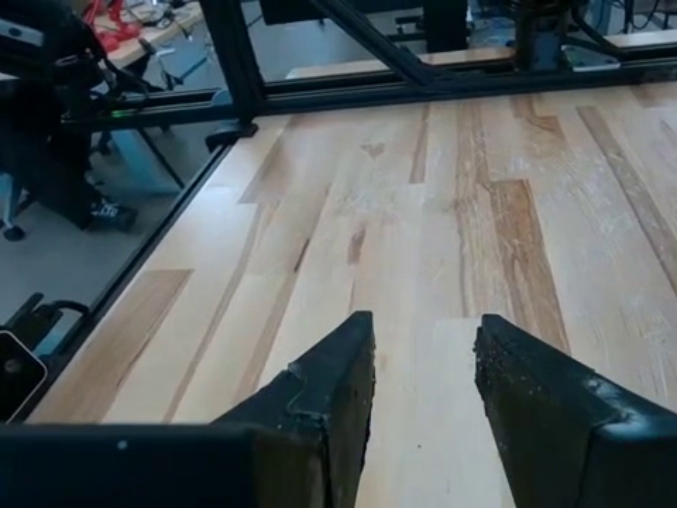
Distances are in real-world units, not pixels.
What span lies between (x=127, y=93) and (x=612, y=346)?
2.271ft

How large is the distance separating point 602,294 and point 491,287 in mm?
68

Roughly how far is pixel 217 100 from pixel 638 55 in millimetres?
514

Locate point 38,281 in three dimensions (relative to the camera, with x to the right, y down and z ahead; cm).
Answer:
(-115.2, 10.6, 187.2)

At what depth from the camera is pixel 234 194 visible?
457mm

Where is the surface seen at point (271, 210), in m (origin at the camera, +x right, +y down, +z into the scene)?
(-0.059, -0.039, 0.419)

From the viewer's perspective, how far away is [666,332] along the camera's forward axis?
0.786 feet

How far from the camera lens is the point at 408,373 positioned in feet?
0.842

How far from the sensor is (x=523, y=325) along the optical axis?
264 millimetres

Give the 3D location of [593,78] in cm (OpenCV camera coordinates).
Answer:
(28.8, -19.9, 49.0)

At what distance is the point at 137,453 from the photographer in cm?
3.6

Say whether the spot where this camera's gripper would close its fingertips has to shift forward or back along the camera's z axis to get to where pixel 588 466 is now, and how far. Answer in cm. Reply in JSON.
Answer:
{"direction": "back", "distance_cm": 5.2}

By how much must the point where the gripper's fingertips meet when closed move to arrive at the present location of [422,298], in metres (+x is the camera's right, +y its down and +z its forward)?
(0.035, 0.010, 0.192)

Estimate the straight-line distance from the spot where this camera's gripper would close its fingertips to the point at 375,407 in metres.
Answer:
0.151

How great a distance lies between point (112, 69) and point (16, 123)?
157.3cm

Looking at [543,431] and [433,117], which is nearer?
[543,431]

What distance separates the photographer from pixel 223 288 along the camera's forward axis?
0.348m

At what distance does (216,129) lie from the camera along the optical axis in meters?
0.583

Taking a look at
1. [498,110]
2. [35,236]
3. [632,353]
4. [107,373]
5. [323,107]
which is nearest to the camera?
[632,353]

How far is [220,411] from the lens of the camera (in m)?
0.264

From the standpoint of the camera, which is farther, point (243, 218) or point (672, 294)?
point (243, 218)

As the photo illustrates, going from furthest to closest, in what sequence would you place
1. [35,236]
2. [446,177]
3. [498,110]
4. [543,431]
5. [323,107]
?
[35,236]
[323,107]
[498,110]
[446,177]
[543,431]

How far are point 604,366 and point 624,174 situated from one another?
0.672 ft

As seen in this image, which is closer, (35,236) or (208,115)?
(208,115)

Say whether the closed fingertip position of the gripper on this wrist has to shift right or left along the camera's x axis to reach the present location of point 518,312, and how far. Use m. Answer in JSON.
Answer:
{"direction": "right", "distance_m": 0.090}

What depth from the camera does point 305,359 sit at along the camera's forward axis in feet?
0.262

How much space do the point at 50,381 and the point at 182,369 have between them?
8.4cm
